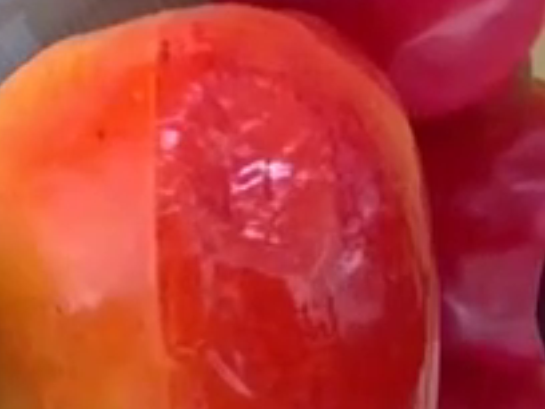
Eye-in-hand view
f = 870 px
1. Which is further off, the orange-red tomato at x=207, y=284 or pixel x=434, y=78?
Pixel x=434, y=78.
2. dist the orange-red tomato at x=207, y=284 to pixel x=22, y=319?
0.022 meters.
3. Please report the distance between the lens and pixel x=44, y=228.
0.092 meters.
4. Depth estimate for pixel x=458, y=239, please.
0.181 meters.
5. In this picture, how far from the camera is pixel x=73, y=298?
0.091 meters.
